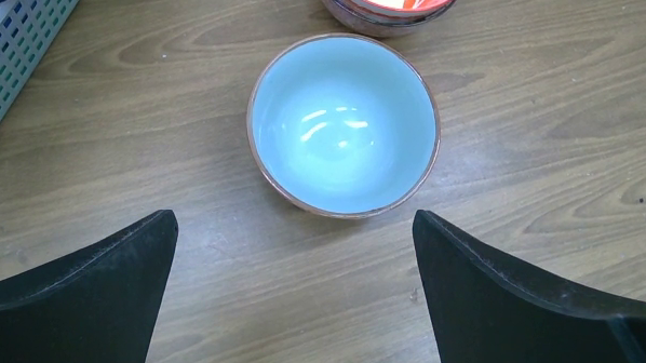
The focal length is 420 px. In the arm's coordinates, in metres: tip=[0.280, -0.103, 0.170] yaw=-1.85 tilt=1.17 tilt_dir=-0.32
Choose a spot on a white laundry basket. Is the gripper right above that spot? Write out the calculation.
White laundry basket: at (8, 37)
Where the gripper would land: (279, 257)
Error right in the image ≈ -0.163 m
Error up in the image ≈ 0.118 m
Image right, in the arm's axes = (cos(yaw), sin(yaw)) = (cos(-1.85), sin(-1.85)) = (-0.276, -0.961)
Image up, in the arm's axes = (-sin(yaw), cos(yaw)) = (0.961, -0.276)
Move = error right × image right + error up × image up = -0.163 × (-0.276, -0.961) + 0.118 × (0.961, -0.276) = (0.158, 0.124) m
Goal = tip + move = (0.280, -0.103) + (0.158, 0.124) = (0.438, 0.021) m
Distance to move = √(0.158² + 0.124²) = 0.201 m
Lined up (within 0.02 m)? 0.201 ≥ 0.02, so no
